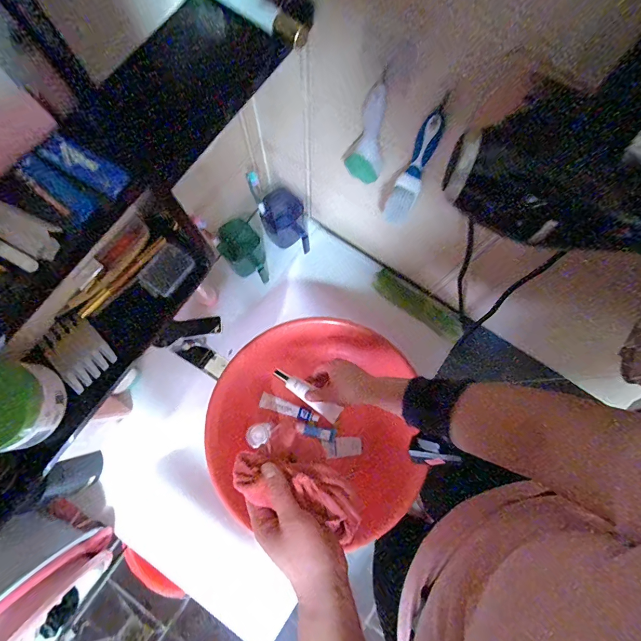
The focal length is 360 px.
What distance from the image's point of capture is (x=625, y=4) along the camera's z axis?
0.608 ft

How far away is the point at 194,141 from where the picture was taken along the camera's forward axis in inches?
13.00

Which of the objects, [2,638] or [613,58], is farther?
[2,638]

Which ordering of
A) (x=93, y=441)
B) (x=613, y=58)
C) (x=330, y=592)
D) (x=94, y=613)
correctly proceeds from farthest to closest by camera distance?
(x=94, y=613) → (x=93, y=441) → (x=330, y=592) → (x=613, y=58)

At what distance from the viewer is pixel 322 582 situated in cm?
32.2

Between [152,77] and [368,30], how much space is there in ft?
0.686

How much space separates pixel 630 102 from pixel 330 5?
10.64 inches

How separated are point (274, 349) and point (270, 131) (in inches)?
14.08

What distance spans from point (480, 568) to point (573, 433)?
15.4 cm

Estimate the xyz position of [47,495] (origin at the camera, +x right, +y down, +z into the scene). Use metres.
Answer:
(-0.419, 0.268, 0.546)

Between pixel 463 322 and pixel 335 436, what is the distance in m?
0.344

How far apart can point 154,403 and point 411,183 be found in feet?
2.018

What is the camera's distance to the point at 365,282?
0.775 m

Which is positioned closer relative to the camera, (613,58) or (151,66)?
(613,58)

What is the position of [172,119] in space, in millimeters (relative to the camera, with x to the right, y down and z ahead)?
(-139, -189, 334)

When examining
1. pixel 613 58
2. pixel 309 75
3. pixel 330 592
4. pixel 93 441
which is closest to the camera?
pixel 613 58

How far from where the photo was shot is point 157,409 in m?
0.712

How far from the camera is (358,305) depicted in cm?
80.2

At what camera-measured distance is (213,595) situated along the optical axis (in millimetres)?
667

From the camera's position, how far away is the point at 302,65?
42.6cm

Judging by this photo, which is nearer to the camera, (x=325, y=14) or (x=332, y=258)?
(x=325, y=14)

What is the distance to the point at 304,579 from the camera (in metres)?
0.322

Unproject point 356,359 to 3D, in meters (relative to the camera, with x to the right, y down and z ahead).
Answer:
(0.062, 0.068, 0.626)
